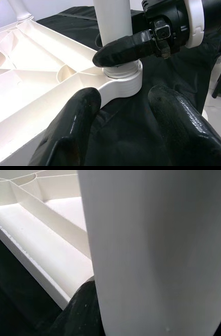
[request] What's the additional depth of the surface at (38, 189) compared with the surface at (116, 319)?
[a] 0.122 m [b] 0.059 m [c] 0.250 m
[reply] [c]
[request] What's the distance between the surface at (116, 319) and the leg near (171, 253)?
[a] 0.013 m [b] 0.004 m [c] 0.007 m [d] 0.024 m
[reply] [d]
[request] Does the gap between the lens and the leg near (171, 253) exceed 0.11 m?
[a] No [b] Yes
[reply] [a]
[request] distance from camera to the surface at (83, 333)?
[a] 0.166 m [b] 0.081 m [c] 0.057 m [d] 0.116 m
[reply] [c]
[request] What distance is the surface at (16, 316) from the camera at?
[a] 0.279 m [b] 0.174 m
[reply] [b]
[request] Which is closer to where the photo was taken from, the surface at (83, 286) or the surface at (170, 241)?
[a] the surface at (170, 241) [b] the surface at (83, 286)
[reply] [a]
